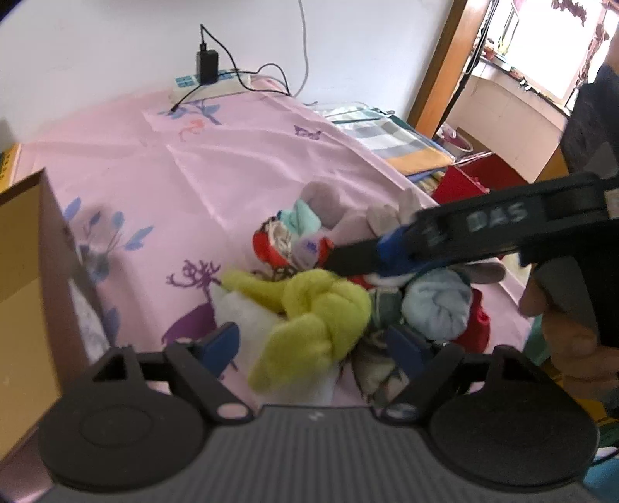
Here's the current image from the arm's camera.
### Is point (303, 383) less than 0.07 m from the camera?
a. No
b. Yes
a.

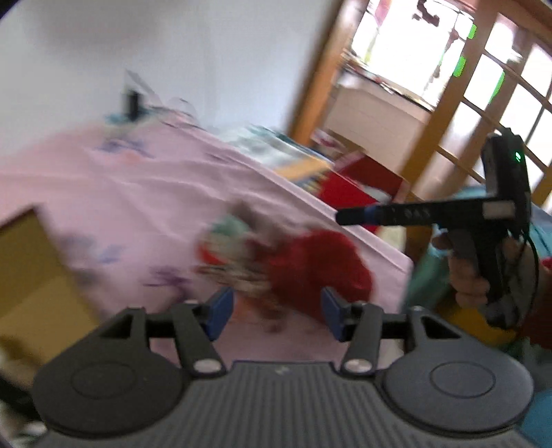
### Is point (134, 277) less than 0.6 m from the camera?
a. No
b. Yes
b.

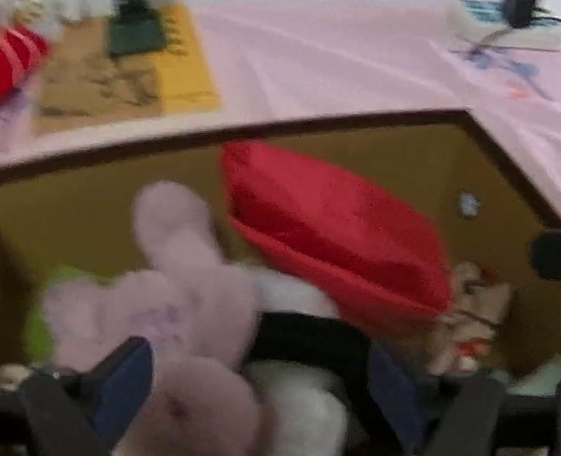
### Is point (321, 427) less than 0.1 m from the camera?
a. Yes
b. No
b.

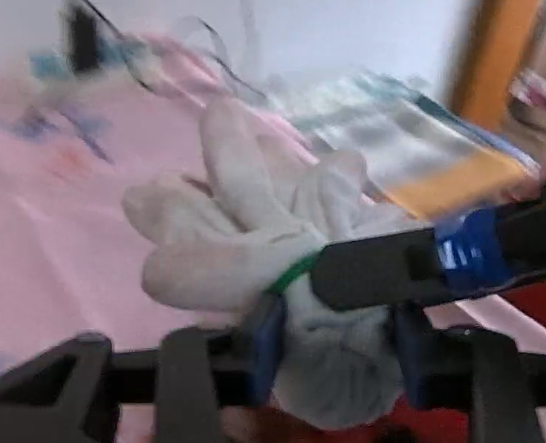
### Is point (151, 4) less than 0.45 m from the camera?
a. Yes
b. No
b.

